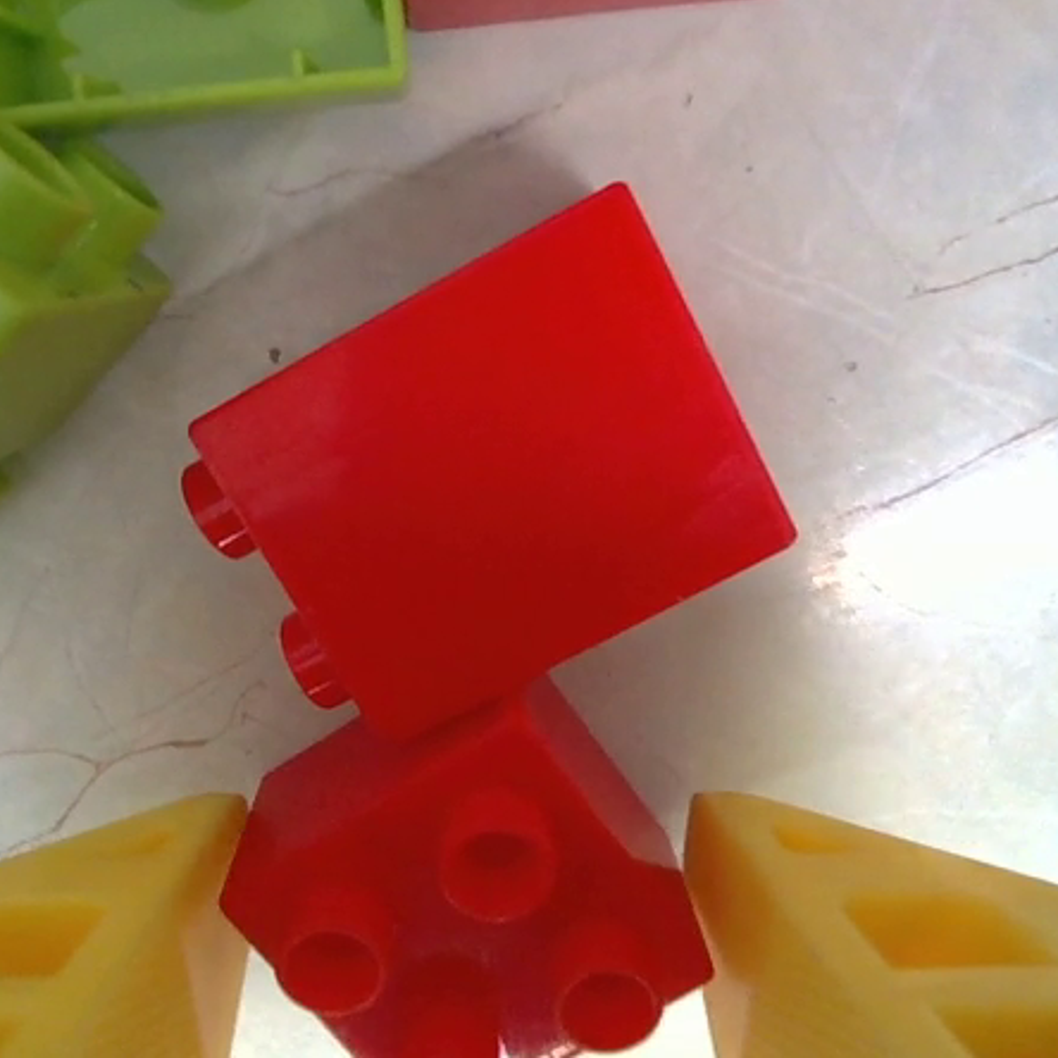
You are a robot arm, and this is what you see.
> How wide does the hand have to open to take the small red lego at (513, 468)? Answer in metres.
It's about 0.037 metres across.
